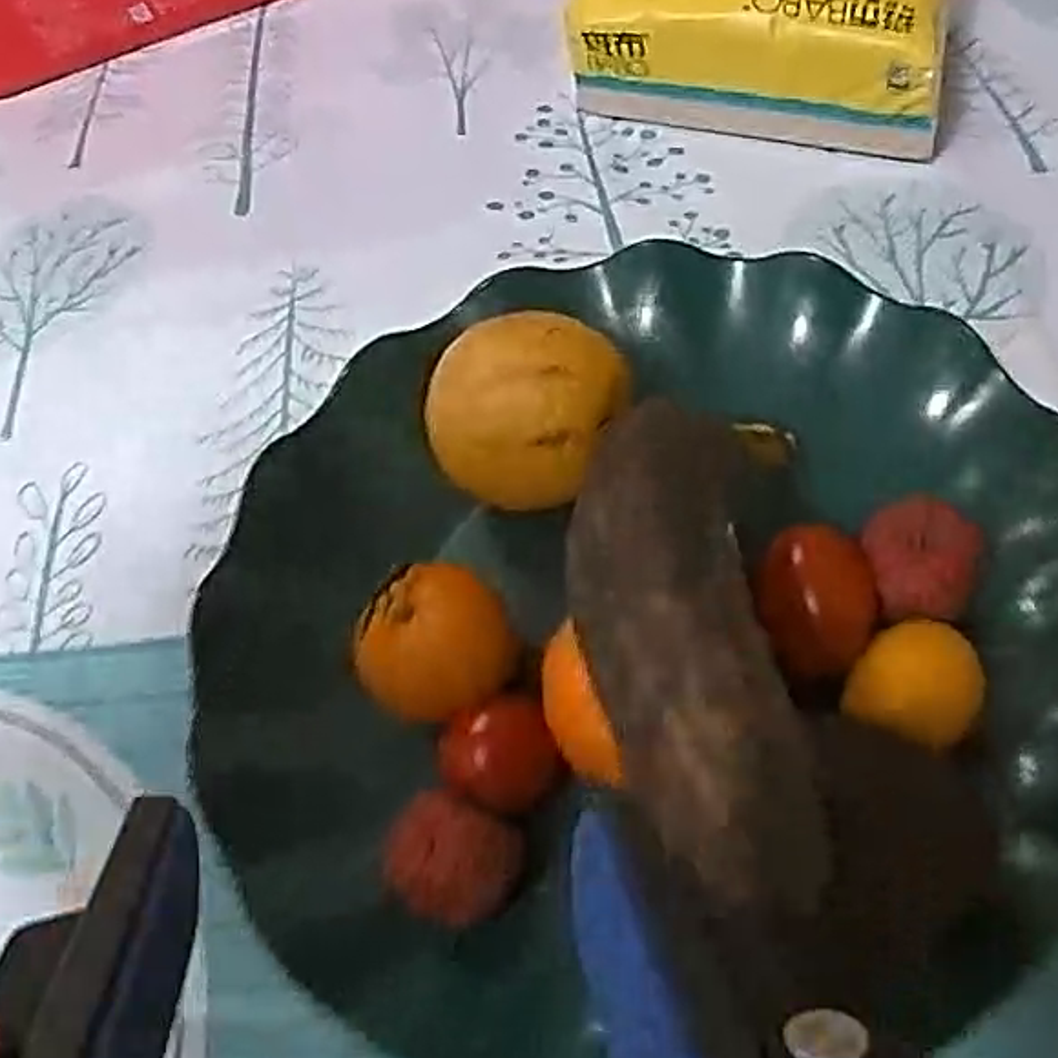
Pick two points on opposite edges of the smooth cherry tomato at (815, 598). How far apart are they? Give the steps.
Actual size ≈ 3.6 cm
Endpoints: (808, 523), (824, 680)
Size in the image = √((824 - 808)² + (680 - 523)²) = 158 px
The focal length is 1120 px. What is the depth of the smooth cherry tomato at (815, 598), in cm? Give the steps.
Depth = focal length · actual size / size in the image = 1120 · 3.6 / 158 = 25.5 cm
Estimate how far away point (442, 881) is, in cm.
23.1
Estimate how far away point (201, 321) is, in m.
0.384
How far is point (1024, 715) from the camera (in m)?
0.222
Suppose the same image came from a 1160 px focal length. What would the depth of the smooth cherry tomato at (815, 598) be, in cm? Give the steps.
Depth = focal length · actual size / size in the image = 1160 · 3.6 / 158 = 26.4 cm
